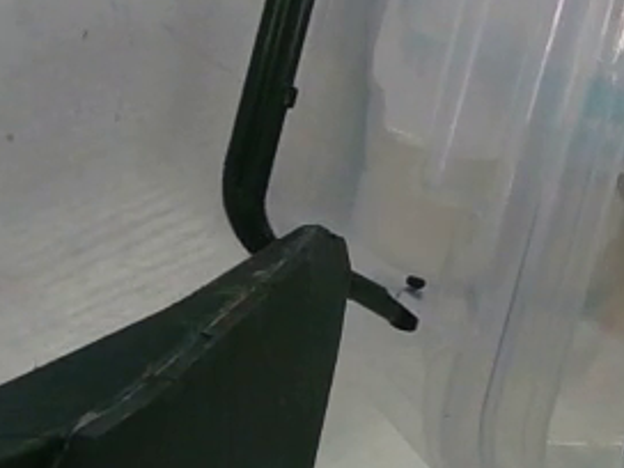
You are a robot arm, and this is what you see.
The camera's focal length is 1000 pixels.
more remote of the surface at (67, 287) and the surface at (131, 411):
The surface at (67, 287).
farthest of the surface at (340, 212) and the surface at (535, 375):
The surface at (340, 212).
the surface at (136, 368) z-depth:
99 millimetres.
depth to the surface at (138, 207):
248 millimetres.
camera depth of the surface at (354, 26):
254 millimetres.
